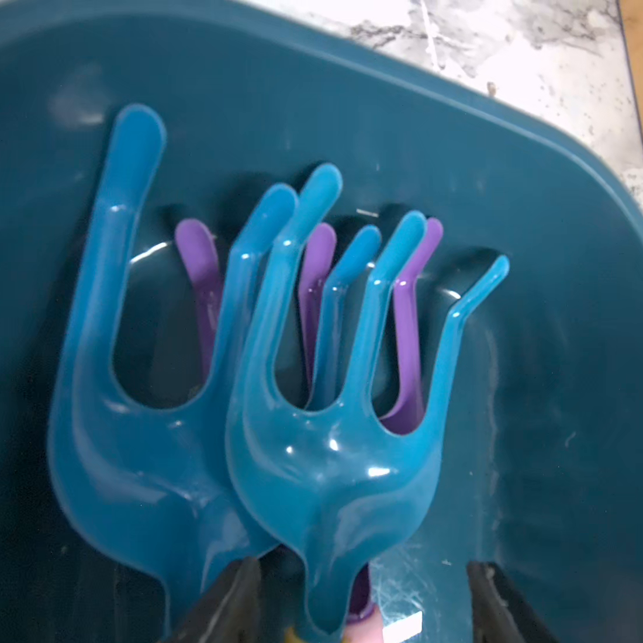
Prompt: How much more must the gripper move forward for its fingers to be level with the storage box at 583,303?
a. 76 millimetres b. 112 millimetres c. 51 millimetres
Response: c

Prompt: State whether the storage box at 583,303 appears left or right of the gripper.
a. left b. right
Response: b

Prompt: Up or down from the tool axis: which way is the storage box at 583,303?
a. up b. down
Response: a

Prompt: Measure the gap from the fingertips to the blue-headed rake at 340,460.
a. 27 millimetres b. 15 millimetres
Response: a

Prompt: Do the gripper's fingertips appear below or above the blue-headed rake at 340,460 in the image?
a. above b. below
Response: b

